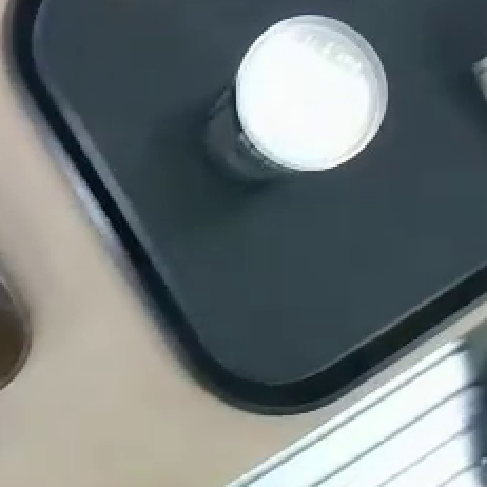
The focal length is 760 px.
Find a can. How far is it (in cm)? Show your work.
Location: (302, 106)
Edge pixels: (238, 70), (368, 144)
Apparent size = sqrt((368 - 238)**2 + (144 - 70)**2) = 150 px
Physical size ~ 5.2 cm
Distance from the camera = focal length * physical size / apparent size = 760 * 5.2 / 150 = 26.3 cm
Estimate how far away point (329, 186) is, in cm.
38.0
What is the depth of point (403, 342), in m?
0.401
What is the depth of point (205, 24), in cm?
35.4
